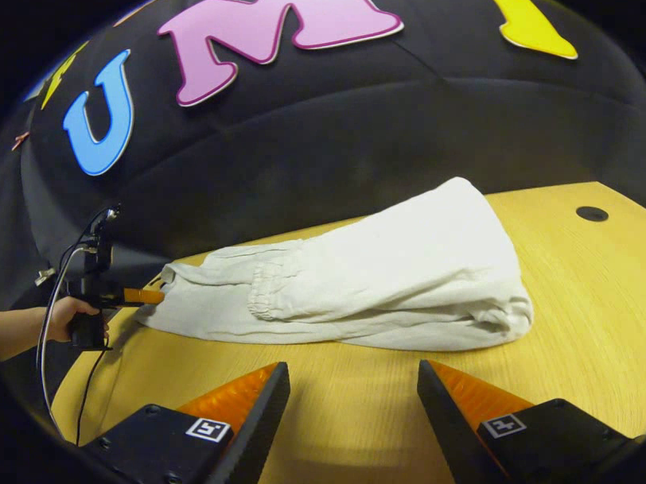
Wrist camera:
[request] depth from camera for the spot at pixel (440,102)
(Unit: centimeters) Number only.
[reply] 28.5
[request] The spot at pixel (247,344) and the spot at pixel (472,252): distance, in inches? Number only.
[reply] 10.2
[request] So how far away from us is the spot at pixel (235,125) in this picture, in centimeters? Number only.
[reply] 35.4
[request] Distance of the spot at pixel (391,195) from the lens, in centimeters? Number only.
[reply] 40.3
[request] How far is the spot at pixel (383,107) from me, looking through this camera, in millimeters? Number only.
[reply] 307
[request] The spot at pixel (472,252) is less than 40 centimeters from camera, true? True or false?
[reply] true
